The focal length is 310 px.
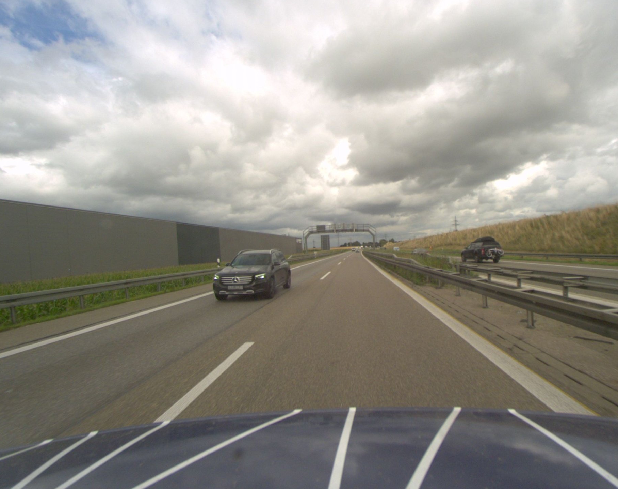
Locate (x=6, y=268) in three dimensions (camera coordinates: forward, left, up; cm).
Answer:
(5966, 4933, -404)

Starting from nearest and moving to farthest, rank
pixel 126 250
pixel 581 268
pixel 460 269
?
pixel 460 269 < pixel 581 268 < pixel 126 250

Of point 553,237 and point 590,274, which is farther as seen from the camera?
point 553,237

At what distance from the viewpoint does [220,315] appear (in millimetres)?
8789

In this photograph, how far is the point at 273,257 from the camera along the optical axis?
11.9 meters

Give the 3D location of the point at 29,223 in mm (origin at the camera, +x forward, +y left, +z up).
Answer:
(63467, 48731, 3678)

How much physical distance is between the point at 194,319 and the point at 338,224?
55.9 m

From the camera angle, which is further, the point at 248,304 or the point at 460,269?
the point at 460,269

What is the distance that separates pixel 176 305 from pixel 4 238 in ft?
217

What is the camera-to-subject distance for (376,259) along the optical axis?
39296 millimetres

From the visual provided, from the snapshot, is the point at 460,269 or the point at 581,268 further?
the point at 581,268

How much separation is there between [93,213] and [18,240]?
16546mm

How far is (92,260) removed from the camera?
7556 centimetres

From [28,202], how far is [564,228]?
86104 millimetres

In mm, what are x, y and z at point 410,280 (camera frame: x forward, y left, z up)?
(14548, -5075, -1770)

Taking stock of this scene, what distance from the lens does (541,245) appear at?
34666mm

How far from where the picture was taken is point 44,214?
217 feet

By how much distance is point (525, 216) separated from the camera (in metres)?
49.7

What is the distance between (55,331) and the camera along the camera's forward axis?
8.45 meters

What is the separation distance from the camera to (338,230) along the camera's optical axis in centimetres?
6250

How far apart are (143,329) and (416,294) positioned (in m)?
8.06

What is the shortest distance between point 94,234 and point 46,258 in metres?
11.9

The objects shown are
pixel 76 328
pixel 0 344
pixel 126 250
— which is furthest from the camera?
pixel 126 250
